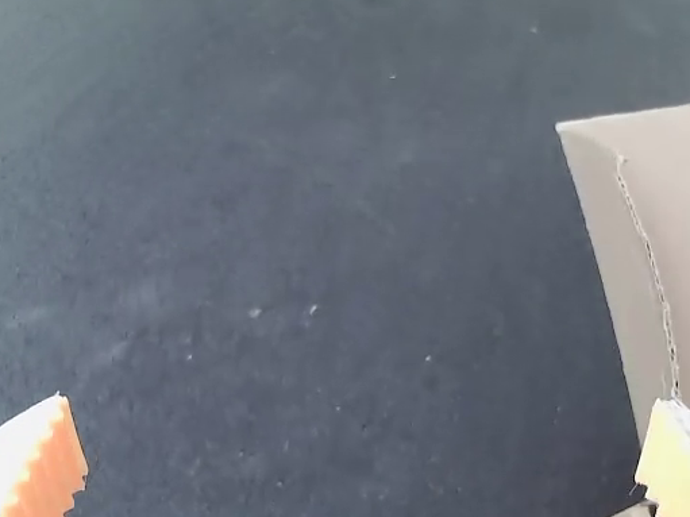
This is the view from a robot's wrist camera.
Need depth of the spot at (548, 184) from the camera.
Options: 38.5 centimetres | 23.3 centimetres
=> 38.5 centimetres
Would you say the spot at (112, 351) lies more than 43 centimetres from where the camera is?
Options: No | Yes
=> No
Give the depth of the spot at (173, 377) relative to the camera.
Options: 127.5 centimetres | 16.0 centimetres | 31.9 centimetres | 63.8 centimetres
=> 31.9 centimetres
